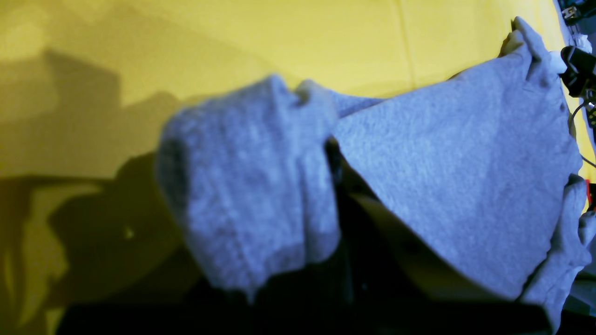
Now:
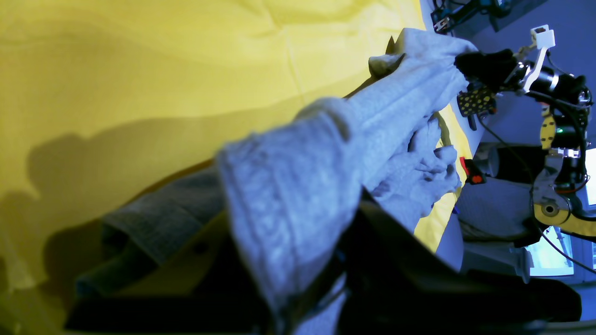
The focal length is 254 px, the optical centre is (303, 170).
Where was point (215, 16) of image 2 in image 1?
out of view
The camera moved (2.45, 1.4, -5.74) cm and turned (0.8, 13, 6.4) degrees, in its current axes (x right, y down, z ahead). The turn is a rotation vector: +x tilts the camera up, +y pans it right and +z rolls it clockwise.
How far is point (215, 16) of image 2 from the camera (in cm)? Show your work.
Match in image 1: out of view, so can't triangulate
Depth by eye ≈ 19.3 cm
